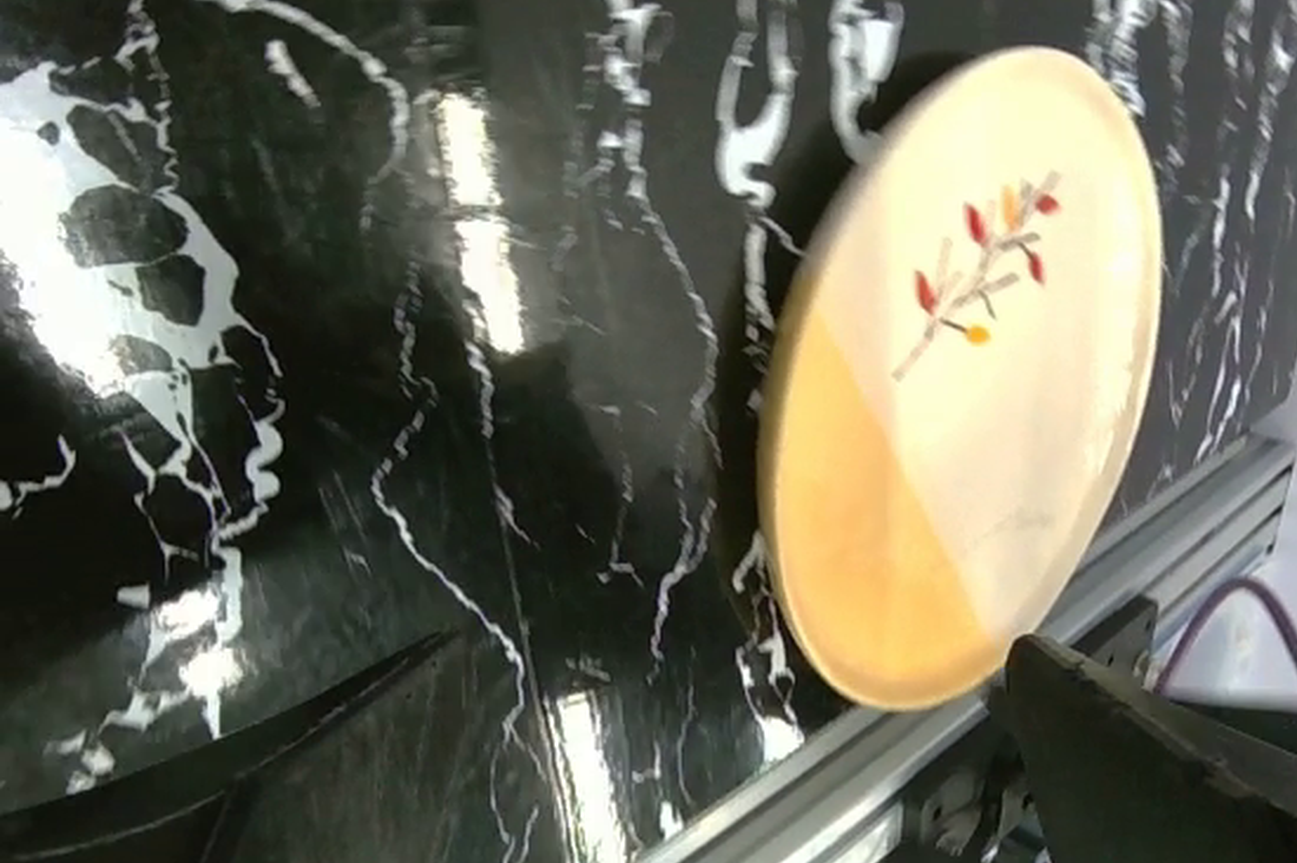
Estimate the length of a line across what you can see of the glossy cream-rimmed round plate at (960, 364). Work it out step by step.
Actual size ≈ 20.0 cm
Edges: (876, 703), (1039, 51)
Apparent size = √((1039 - 876)² + (703 - 51)²) = 672 px
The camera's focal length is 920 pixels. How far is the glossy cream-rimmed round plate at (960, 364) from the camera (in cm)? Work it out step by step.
Distance from the camera = focal length × actual size / apparent size = 920 × 20.0 / 672 = 27.4 cm
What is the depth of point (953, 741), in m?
0.375
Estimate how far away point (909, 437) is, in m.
0.275
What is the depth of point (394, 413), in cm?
17.1
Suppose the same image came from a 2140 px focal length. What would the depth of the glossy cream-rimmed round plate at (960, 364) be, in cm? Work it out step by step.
Distance from the camera = focal length × actual size / apparent size = 2140 × 20.0 / 672 = 63.7 cm
